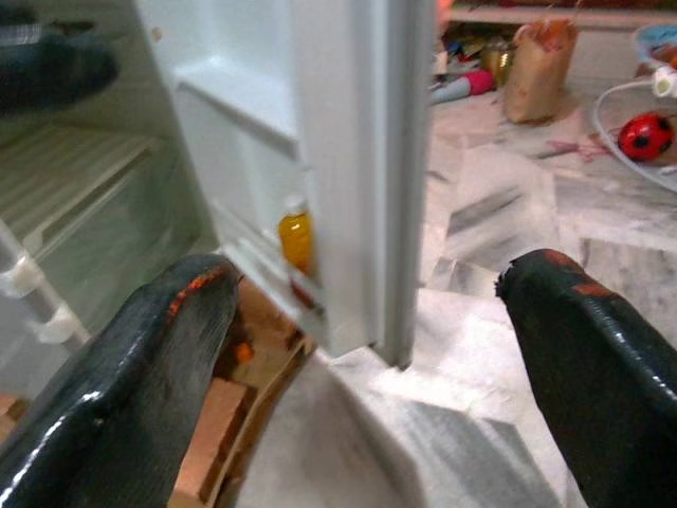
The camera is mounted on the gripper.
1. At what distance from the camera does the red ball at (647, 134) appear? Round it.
About 138 centimeters
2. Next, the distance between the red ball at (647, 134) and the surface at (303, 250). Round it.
About 137 centimeters
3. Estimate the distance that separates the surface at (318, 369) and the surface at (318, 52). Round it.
About 73 centimeters
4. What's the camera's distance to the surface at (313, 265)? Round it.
About 57 centimeters
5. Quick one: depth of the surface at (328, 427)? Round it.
About 85 centimeters
